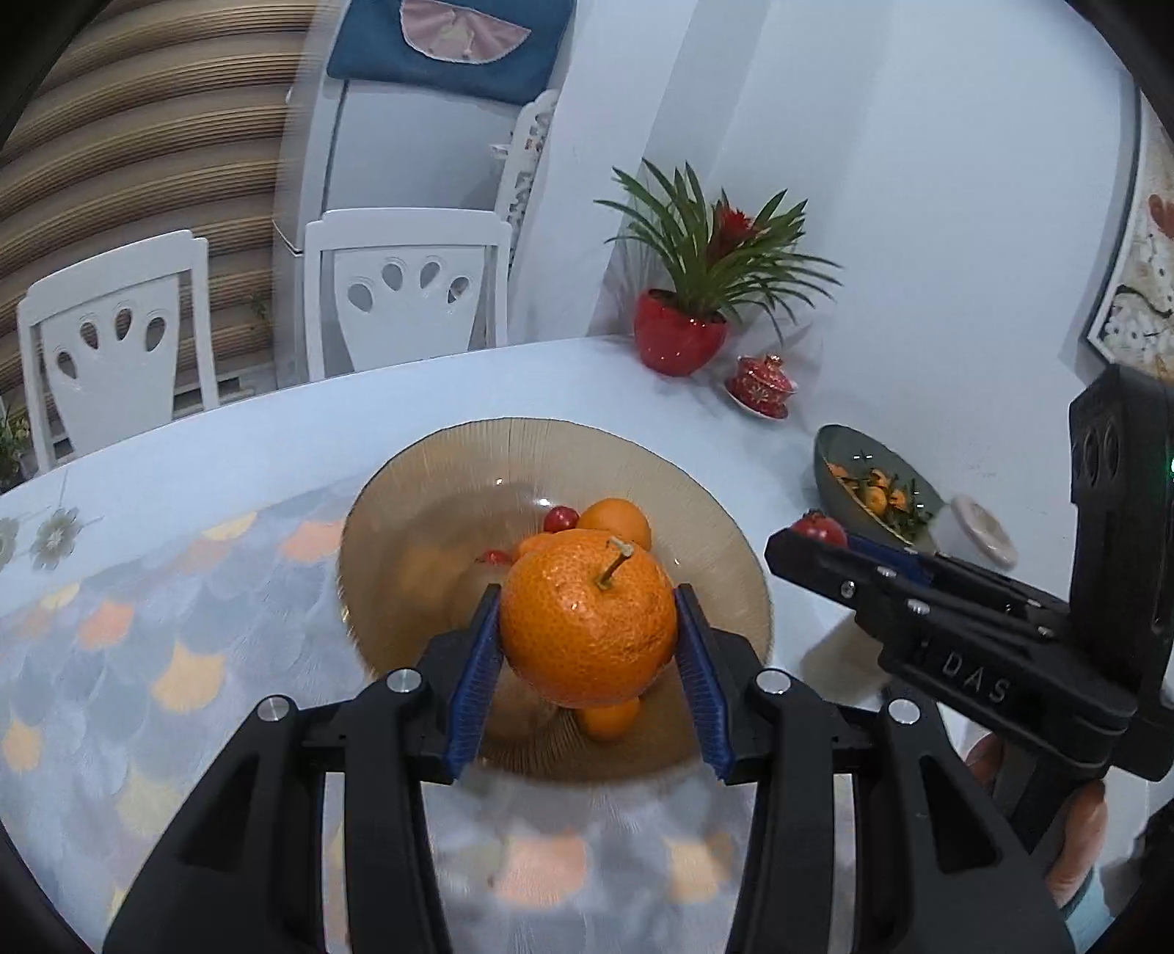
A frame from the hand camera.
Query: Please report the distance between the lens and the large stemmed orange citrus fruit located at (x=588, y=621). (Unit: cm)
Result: The large stemmed orange citrus fruit located at (x=588, y=621) sits about 9.2 cm away.
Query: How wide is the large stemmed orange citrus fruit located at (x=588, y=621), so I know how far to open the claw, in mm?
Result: It's about 41 mm across.
